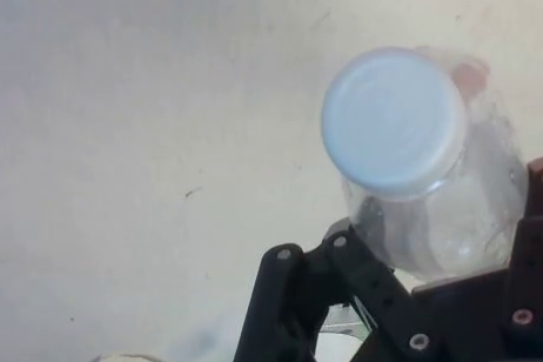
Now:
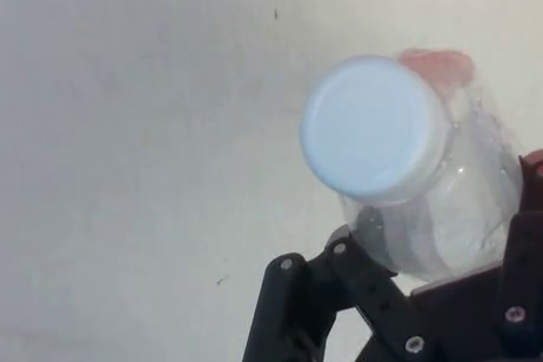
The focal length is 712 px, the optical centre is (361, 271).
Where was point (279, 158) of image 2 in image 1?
[285, 54]
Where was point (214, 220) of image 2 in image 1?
[194, 122]
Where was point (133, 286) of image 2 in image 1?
[85, 192]
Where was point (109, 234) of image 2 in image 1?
[64, 130]
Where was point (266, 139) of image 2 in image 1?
[274, 30]
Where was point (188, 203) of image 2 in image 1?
[166, 101]
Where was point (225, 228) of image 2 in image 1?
[205, 132]
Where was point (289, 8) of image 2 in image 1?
out of view
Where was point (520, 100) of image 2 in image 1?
out of view
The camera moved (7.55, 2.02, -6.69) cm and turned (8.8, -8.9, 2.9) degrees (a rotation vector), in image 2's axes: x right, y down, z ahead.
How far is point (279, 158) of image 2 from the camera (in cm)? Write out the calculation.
Same point in image 1: (285, 54)
Lens distortion: small
Corrected for the turn = (285, 54) rotated by (-8.8, 8.9, -2.9) degrees = (389, 171)
Shift in x = 389 − 279 = 110 px
Pixels from centre = 389 − 361 = 28 px
Depth = (focal length × move right − pixels from centre × move ahead) ÷ shift = (712 × 7.55 − 28 × (-6.69)) ÷ 110 = (5375.6 − (-187.32)) ÷ 110 = 5562.92 ÷ 110 = 50.6 cm
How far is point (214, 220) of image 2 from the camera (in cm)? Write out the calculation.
Same point in image 1: (194, 122)
Lens distortion: small
Corrected for the turn = (194, 122) rotated by (-8.8, 8.9, -2.9) degrees = (305, 241)
Shift in x = 305 − 214 = 91 px
Pixels from centre = 305 − 361 = -56 px
Depth = (focal length × move right − pixels from centre × move ahead) ÷ shift = (712 × 7.55 − (-56) × (-6.69)) ÷ 91 = (5375.6 − 374.64) ÷ 91 = 5000.96 ÷ 91 = 55.0 cm
